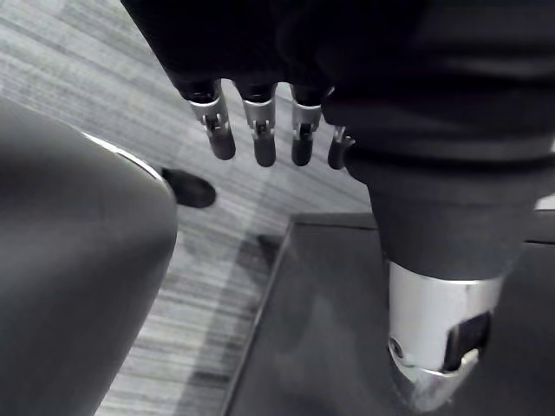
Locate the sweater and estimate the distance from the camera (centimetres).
Can't see any sweater.
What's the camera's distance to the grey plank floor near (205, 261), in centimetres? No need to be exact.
62 cm.
